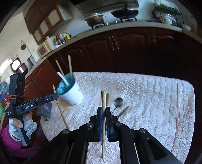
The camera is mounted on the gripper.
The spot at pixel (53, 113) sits 40.2 cm from the camera.
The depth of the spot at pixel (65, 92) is 31.1 cm.
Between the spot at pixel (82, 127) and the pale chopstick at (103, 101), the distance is 4.9 cm.
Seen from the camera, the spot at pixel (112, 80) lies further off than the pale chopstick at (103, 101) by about 26.3 cm.
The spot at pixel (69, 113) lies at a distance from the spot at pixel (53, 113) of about 14.3 cm.
